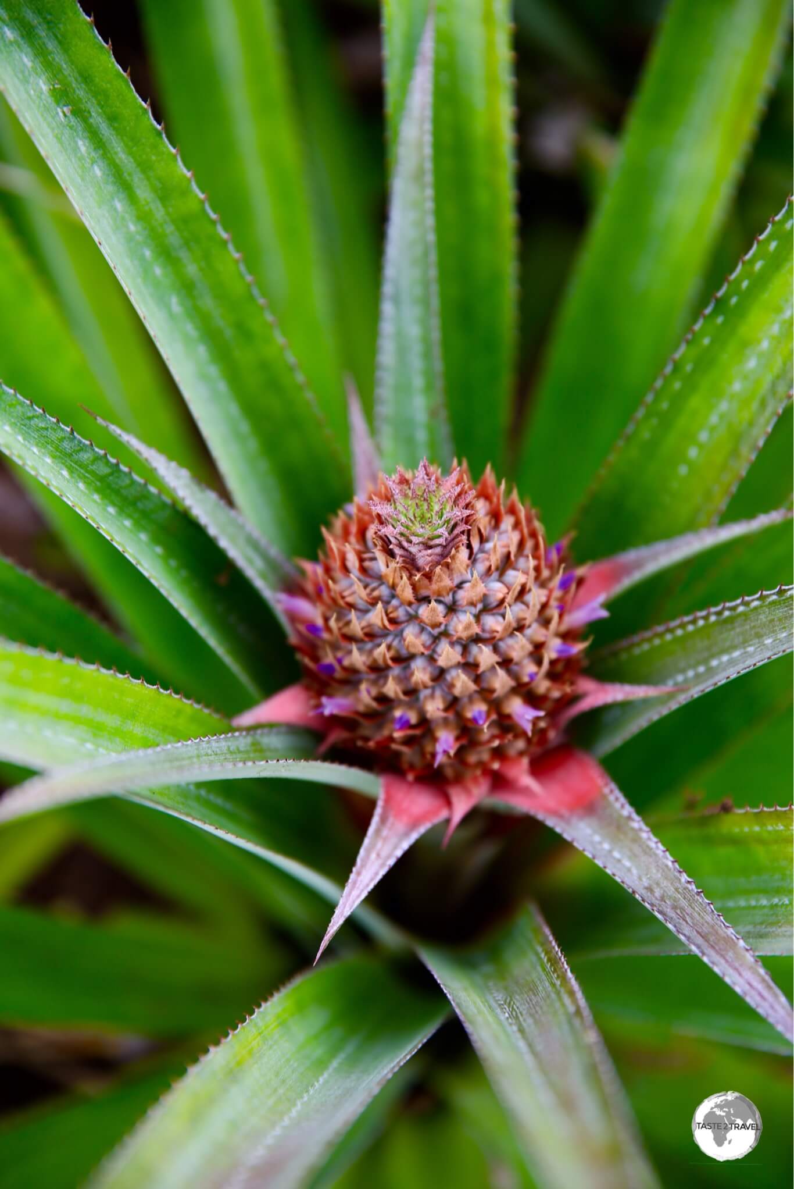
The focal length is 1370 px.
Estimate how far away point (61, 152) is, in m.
0.31
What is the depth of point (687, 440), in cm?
34.7
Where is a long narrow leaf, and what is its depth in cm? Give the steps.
Pixel: (411, 295)
Edge pixels: (408, 466), (429, 20)
Span in the image = √((429 − 408)² + (466 − 20)²) = 446 px
Actual span ≈ 12.0 cm
Depth = focal length × actual span ÷ span in the image = 1370 × 12.0 ÷ 446 = 36.9 cm
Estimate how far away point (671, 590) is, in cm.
36.9
